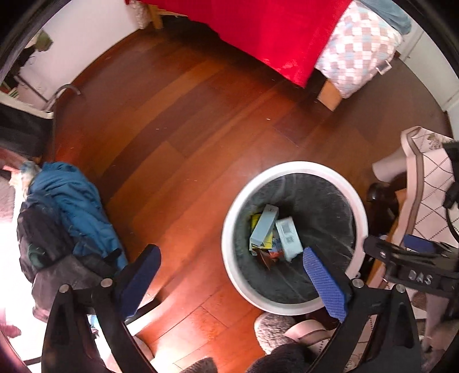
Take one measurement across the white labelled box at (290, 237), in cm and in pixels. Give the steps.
Physical size: about 4.8 cm
Opposite edges: (280, 242), (298, 235)
Size in the image = sqrt((298 - 280)^2 + (242 - 235)^2) = 19 px
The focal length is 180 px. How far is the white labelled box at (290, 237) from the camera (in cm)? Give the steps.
Depth = focal length * physical size / size in the image = 180 * 4.8 / 19 = 45.5 cm
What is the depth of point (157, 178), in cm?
55.5
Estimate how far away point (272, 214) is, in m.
0.442
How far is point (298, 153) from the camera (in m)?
0.556
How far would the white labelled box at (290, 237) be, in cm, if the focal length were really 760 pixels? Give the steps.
Depth = focal length * physical size / size in the image = 760 * 4.8 / 19 = 192.0 cm
